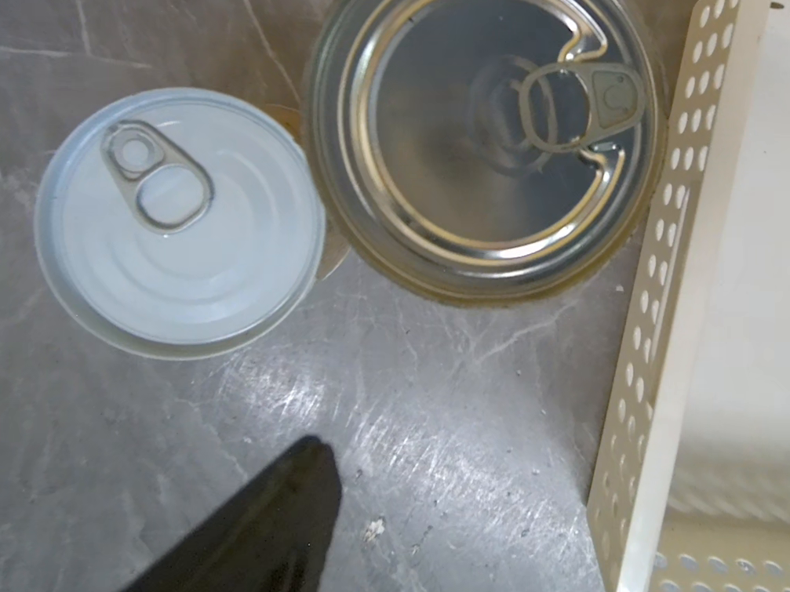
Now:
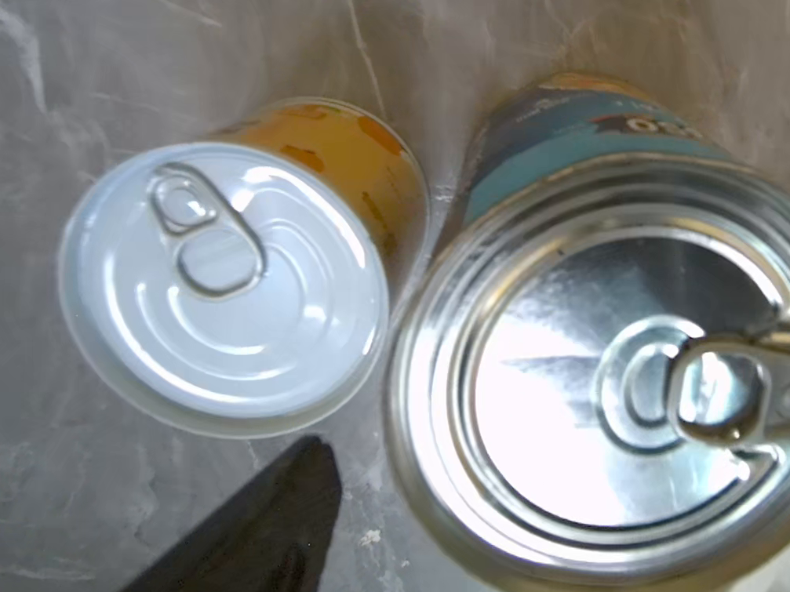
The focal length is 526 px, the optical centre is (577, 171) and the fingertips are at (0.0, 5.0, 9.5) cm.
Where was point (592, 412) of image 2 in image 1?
[474, 150]
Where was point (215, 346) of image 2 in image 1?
[182, 277]
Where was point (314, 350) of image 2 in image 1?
[268, 259]
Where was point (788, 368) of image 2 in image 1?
[601, 76]
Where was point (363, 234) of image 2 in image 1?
[287, 139]
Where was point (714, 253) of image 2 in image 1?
[519, 0]
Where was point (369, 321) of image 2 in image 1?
[307, 217]
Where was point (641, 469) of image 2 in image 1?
[524, 186]
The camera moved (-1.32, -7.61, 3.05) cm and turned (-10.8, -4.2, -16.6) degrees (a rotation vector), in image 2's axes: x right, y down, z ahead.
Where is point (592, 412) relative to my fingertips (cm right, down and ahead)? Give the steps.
Same point in image 1: (474, 150)
Lens distortion: small
Without the rotation = (474, 150) rotated by (10.8, 4.2, 16.6) degrees = (536, 27)
Disparity in y = 27 - 412 = -385 px
Pixels from centre = 27 - 171 = -144 px
Depth = (focal length * move down - pixels from centre * move ahead) / disparity = (526 * (-7.61) - (-144) * 3.05) / (-385) = (-4002.86 - (-439.2)) / (-385) = -3563.66 / (-385) = 9.3 cm
Right of the camera ~ 0.3 cm
Down from the camera ~ 4.0 cm
From the fingertips = (right, down, depth) - fingertips = (0.3, 4.0, 9.3) - (0.0, 5.0, 9.5) = (0.3, -1.0, -0.2) cm
Is that point where the fingertips would close? maybe
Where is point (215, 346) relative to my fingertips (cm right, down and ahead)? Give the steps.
Same point in image 1: (182, 277)
Lens distortion: small
Without the rotation = (182, 277) rotated by (10.8, 4.2, 16.6) degrees = (240, 70)
Disparity in y = 70 - 346 = -276 px
Pixels from centre = 70 - 171 = -101 px
Depth = (focal length * move down - pixels from centre * move ahead) / disparity = (526 * (-7.61) - (-101) * 3.05) / (-276) = (-4002.86 - (-308.05)) / (-276) = -3694.81 / (-276) = 13.4 cm
Right of the camera ~ -9.3 cm
Down from the camera ~ 4.2 cm
From the fingertips = (right, down, depth) - fingertips = (-9.3, 4.2, 13.4) - (0.0, 5.0, 9.5) = (-9.3, -0.8, 3.9) cm
Is that point where the fingertips would close? no
